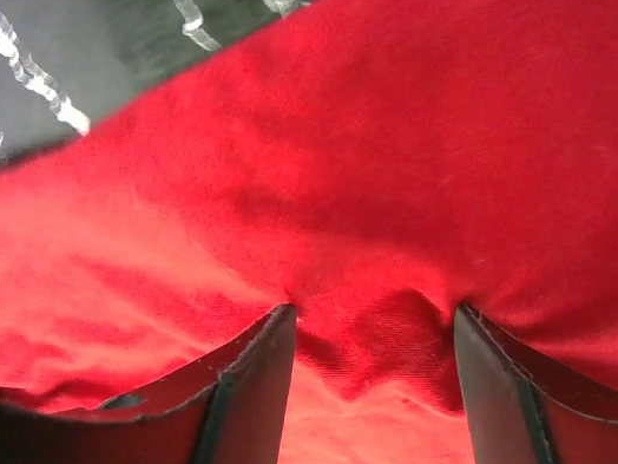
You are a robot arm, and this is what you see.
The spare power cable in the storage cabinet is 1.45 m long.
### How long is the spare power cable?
1.45 m

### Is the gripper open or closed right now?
Open

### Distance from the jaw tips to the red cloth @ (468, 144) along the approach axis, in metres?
0.014 m

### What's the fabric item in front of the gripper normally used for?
Wiping or covering things

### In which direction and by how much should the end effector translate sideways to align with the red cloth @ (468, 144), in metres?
0.024 m right

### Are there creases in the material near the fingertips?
Yes

